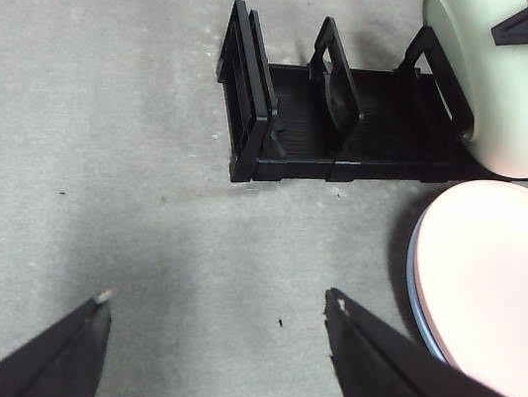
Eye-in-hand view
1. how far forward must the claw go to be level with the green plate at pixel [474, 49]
20.2 cm
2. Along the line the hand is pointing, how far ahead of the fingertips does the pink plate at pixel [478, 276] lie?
20.8 cm
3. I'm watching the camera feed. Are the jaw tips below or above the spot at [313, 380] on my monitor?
above
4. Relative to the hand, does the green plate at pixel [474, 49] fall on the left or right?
right
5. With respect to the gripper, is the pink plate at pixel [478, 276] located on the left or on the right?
right
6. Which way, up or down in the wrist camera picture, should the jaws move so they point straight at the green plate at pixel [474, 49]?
up
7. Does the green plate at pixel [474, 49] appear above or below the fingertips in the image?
above
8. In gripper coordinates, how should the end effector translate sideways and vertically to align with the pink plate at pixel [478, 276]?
right: 20.4 cm; down: 11.4 cm
